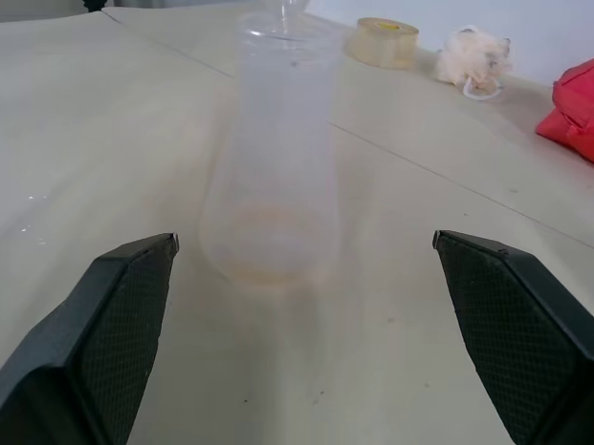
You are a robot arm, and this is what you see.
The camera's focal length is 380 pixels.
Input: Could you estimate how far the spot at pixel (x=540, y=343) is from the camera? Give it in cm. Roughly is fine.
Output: 6 centimeters.
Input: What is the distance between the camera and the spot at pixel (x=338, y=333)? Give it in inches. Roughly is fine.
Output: 8 inches.
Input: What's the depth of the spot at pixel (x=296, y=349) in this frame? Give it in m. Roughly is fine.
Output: 0.19 meters.
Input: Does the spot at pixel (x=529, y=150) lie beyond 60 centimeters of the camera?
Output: No.
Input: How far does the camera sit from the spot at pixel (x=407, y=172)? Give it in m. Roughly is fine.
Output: 0.34 meters.
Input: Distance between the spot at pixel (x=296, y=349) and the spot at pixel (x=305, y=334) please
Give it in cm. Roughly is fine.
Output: 1 centimeter.
